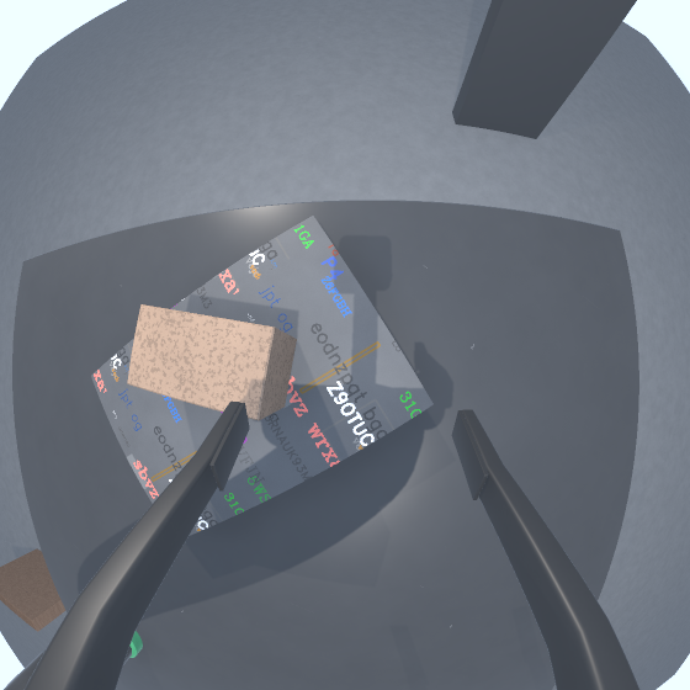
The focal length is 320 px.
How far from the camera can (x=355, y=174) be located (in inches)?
44.75

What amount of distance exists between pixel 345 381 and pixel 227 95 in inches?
69.32

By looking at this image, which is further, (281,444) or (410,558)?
(410,558)

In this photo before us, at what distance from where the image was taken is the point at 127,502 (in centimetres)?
22.7

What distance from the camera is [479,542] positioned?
0.712ft

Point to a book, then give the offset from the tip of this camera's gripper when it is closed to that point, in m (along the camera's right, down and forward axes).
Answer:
(325, 383), offset (-0.014, -0.004, 0.083)

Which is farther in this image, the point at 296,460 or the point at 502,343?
the point at 502,343

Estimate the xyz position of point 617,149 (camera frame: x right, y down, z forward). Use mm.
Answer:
(1649, -1180, 1135)

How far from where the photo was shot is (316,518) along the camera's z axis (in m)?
0.22

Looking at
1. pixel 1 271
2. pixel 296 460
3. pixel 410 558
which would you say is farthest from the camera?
pixel 1 271

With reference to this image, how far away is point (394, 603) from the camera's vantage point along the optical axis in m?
0.21

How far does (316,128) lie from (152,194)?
80.6 centimetres

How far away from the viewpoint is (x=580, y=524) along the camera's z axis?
0.21 meters

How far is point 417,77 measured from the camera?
118.2 cm

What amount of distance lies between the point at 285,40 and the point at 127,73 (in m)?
1.22

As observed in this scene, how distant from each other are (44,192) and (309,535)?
2.43 metres

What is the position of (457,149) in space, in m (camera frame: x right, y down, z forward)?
(0.492, -0.852, 1.139)

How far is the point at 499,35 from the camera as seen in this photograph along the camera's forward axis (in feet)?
2.00

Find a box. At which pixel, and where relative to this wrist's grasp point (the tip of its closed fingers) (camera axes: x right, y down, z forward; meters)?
(211, 360), offset (-0.066, -0.021, 0.026)
